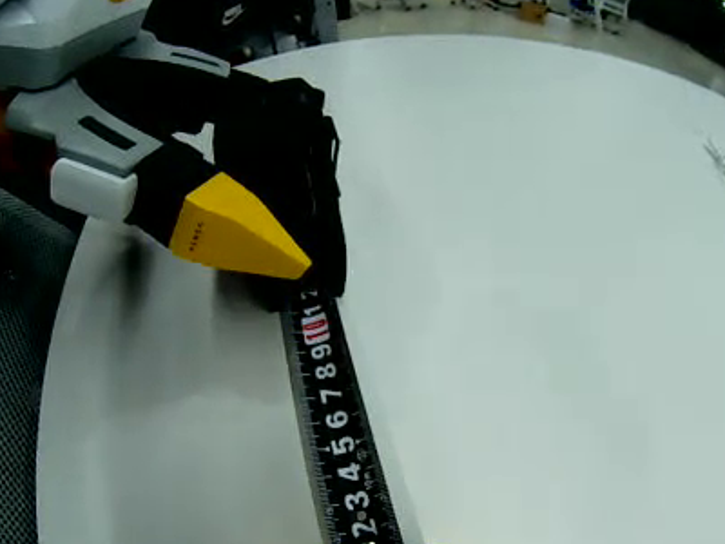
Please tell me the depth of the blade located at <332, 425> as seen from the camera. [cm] around 11.8 cm
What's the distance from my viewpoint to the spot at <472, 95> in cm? around 30.6 cm
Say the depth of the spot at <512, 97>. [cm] around 30.9 cm
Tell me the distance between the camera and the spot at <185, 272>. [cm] around 19.7 cm
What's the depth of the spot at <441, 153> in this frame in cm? around 24.5 cm
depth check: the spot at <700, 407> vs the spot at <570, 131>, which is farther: the spot at <570, 131>
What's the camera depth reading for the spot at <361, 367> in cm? around 15.2 cm
